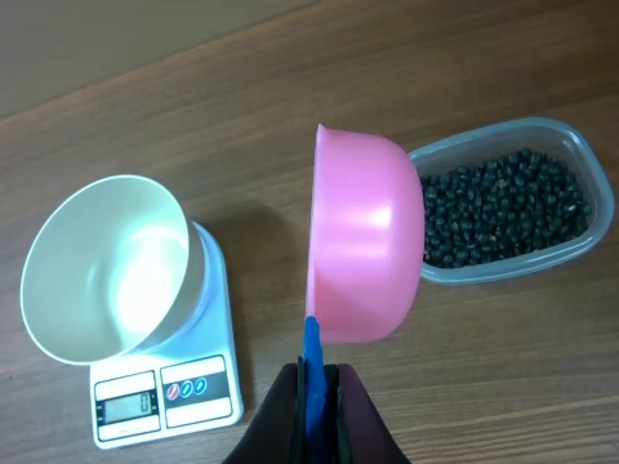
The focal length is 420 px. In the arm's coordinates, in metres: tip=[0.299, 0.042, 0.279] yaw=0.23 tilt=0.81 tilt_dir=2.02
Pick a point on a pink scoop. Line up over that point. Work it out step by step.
Pink scoop: at (363, 239)
Going straight down, the gripper lands at: (397, 386)
Error right in the picture ≈ 0.010 m (as if seen from straight overhead; perspective puts the point's pixel left of the landing spot)
Error up in the picture ≈ 0.036 m
Picture right, in the arm's axes = (cos(yaw), sin(yaw)) = (cos(0.23), sin(0.23)) = (0.974, 0.228)
Picture up, in the arm's axes = (-sin(yaw), cos(yaw)) = (-0.228, 0.974)
Move = error right × picture right + error up × picture up = 0.010 × (0.974, 0.228) + 0.036 × (-0.228, 0.974) = (0.002, 0.037) m
Goal = tip + move = (0.299, 0.042) + (0.002, 0.037) = (0.301, 0.079) m
Length of the move = √(0.002² + 0.037²) = 0.037 m
Lined up before the move (within 0.02 m)? 0.037 ≥ 0.02, so no
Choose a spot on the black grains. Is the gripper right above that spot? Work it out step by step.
Black grains: at (504, 208)
Going straight down, the gripper lands at: (397, 386)
Error right in the picture ≈ 0.099 m
Error up in the picture ≈ 0.137 m
Picture right, in the arm's axes = (cos(yaw), sin(yaw)) = (cos(0.23), sin(0.23)) = (0.974, 0.228)
Picture up, in the arm's axes = (-sin(yaw), cos(yaw)) = (-0.228, 0.974)
Move = error right × picture right + error up × picture up = 0.099 × (0.974, 0.228) + 0.137 × (-0.228, 0.974) = (0.065, 0.156) m
Goal = tip + move = (0.299, 0.042) + (0.065, 0.156) = (0.364, 0.198) m
Length of the move = √(0.065² + 0.156²) = 0.169 m
Lined up (within 0.02 m)? 0.169 ≥ 0.02, so no
